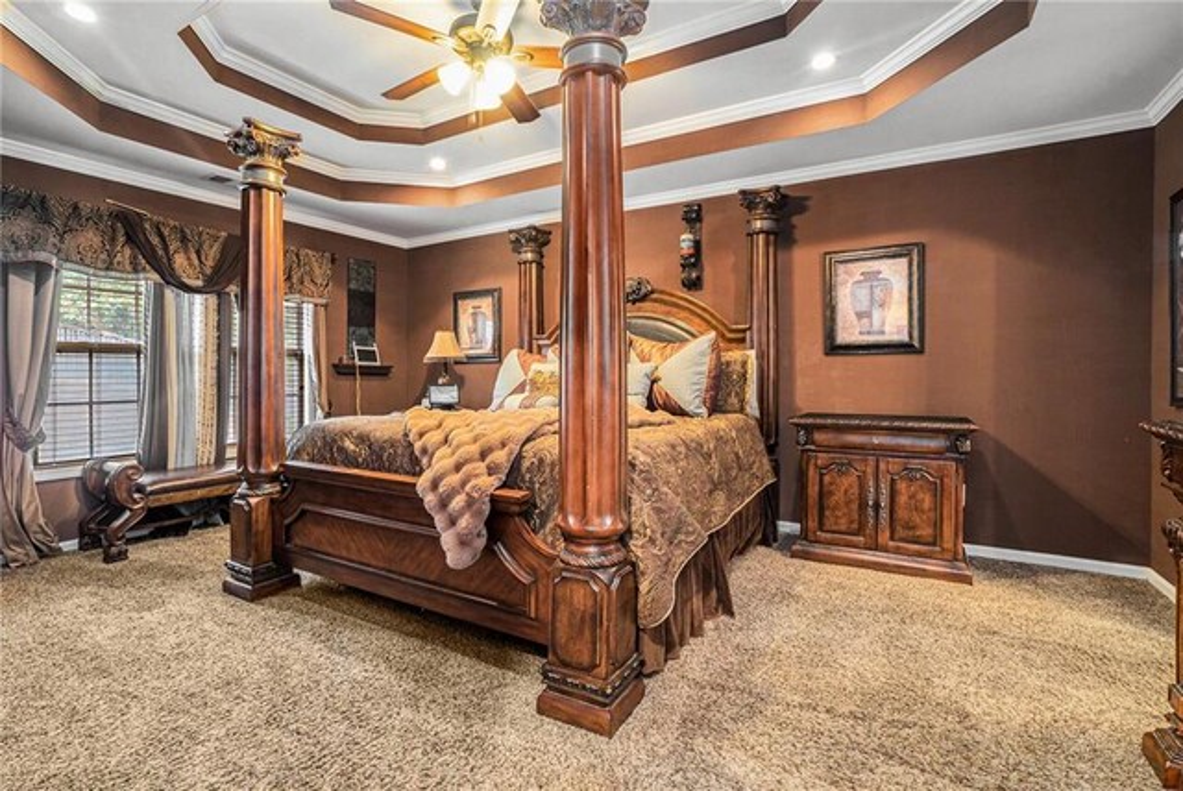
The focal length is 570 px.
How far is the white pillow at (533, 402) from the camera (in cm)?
381.0
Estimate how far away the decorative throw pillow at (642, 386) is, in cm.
359.0
